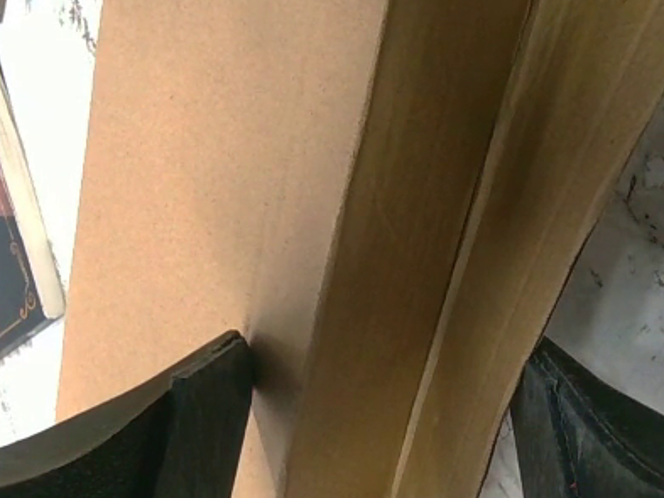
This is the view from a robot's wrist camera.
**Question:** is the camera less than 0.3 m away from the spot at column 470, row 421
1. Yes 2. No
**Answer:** 1.

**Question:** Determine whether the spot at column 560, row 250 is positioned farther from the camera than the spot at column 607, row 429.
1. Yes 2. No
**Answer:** 1.

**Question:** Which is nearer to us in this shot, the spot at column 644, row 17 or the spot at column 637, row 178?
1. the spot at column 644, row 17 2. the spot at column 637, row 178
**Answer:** 1.

